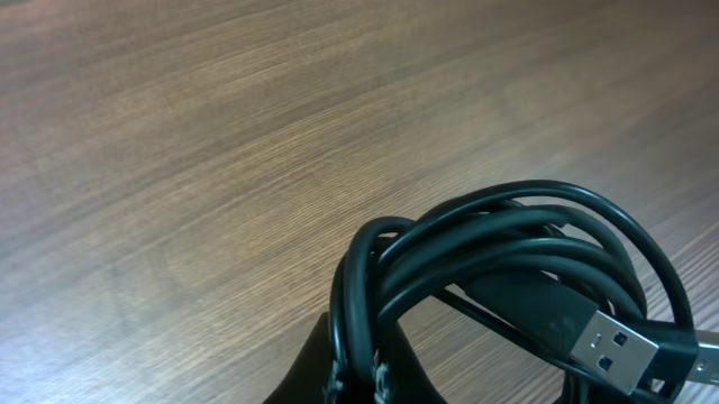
Prompt: what is distance of the surface at (448, 245) to the camera
Answer in m. Answer in a sentence.
Response: The distance between the lens and the surface at (448, 245) is 0.101 metres.

Prompt: From this vantage point, how far off is the surface at (485, 338) in m? Answer in a sentence.
Response: The distance between the lens and the surface at (485, 338) is 0.280 metres.

Prompt: Could you check if the surface at (443, 168) is closer to the camera than 0.51 metres?
Response: yes

Prompt: Not the pixel distance, the real one: how far is the surface at (312, 315) from the surface at (491, 121) in m? Answer in a sentence.
Response: The surface at (312, 315) and the surface at (491, 121) are 0.246 metres apart.

Prompt: How far is the surface at (326, 303) from where the picture was taken in m? Answer in a sentence.
Response: Relative to the camera, the surface at (326, 303) sits at a depth of 0.274 metres.

Prompt: Distance from the surface at (485, 338) to the surface at (326, 303) in m? Answer in a sentence.
Response: As the crow flies, the surface at (326, 303) to the surface at (485, 338) is 0.126 metres.

Prompt: What is the distance between the camera and the surface at (491, 121) in m? Answer in a sentence.
Response: Relative to the camera, the surface at (491, 121) sits at a depth of 0.355 metres.

